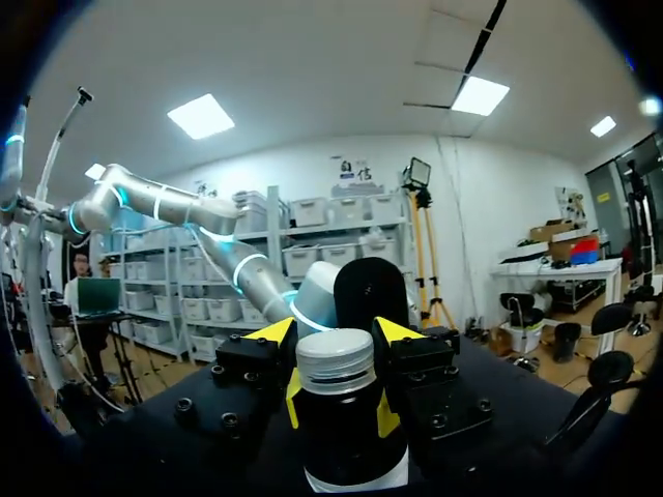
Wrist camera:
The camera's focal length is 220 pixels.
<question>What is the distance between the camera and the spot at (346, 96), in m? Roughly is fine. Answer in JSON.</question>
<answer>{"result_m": 1.8}</answer>
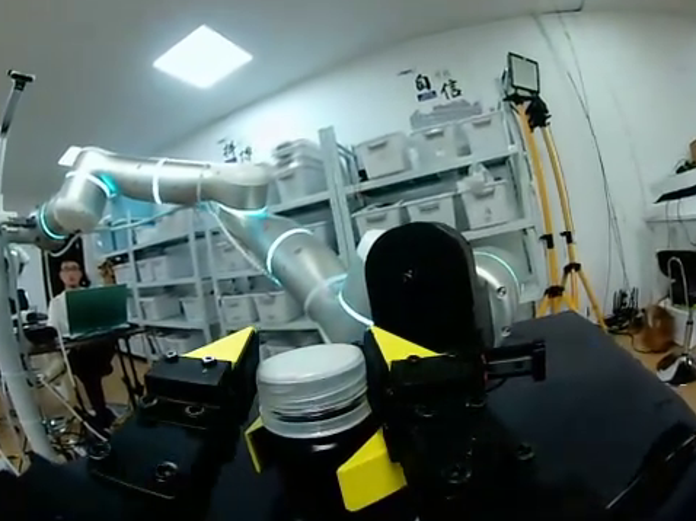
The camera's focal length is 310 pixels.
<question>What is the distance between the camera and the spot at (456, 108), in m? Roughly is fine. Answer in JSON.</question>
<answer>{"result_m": 2.0}</answer>
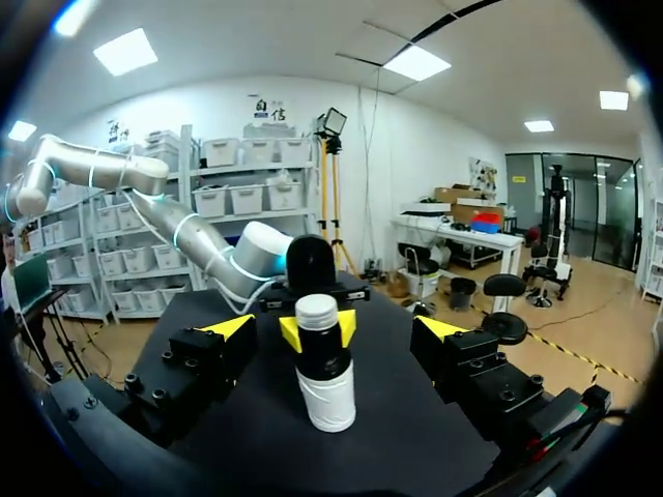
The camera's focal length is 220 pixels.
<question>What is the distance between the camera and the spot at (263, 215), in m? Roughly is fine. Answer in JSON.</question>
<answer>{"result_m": 1.7}</answer>
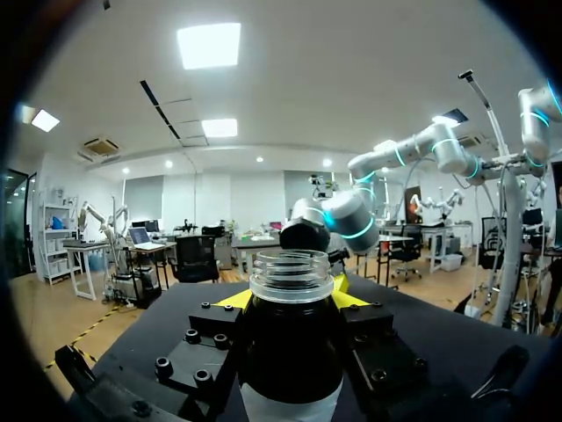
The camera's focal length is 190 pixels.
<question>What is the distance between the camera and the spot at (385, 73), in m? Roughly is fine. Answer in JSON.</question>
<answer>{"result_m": 1.3}</answer>
